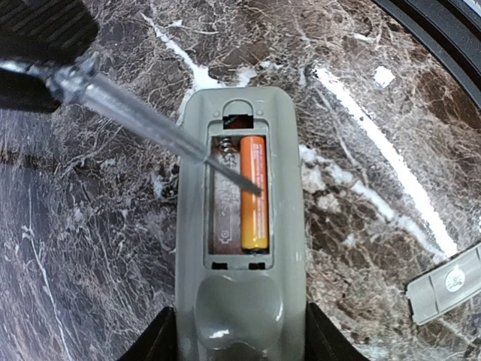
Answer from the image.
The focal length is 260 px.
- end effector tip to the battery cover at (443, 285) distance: 9.6 centimeters
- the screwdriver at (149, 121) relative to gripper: left 2.2 centimeters, up 7.6 centimeters, back 0.5 centimeters
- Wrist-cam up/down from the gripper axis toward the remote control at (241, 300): up
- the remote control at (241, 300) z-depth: 7.8 centimeters
